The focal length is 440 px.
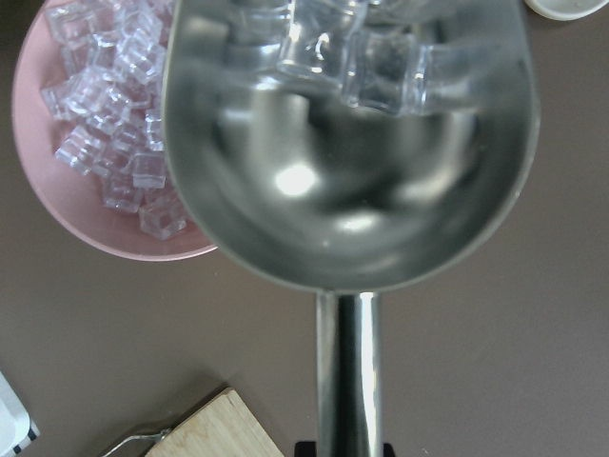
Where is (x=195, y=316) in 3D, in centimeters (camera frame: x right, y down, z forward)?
(-9.1, 7.4, 36.3)

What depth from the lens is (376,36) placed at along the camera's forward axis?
0.132 meters

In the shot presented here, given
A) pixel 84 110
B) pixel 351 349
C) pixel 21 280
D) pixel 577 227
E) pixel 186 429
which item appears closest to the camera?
pixel 351 349

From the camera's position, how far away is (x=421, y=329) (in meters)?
0.338

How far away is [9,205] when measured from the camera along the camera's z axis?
0.389 meters

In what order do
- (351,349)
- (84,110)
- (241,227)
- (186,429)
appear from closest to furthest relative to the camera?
(351,349) → (241,227) → (84,110) → (186,429)

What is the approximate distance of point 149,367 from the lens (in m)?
0.370

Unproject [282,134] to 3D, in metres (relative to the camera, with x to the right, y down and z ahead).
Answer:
(-0.007, -0.028, 0.134)

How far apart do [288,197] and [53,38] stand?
24.3cm

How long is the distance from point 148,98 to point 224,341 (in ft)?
0.640

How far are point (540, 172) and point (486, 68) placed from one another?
0.748 ft

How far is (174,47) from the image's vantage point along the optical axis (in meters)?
0.131

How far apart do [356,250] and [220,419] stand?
27.4 cm

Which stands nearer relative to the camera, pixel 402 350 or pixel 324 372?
pixel 324 372

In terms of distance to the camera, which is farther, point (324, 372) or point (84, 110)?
point (84, 110)

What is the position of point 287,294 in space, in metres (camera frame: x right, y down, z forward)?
(-0.014, 0.054, 0.352)

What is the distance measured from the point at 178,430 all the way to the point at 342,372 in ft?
0.983

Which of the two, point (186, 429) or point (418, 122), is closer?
point (418, 122)

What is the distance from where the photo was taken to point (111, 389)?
37.4 centimetres

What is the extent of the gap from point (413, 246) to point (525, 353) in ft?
0.839

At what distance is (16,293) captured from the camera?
0.387 metres

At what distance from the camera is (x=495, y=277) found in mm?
330

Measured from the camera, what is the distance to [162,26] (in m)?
0.290
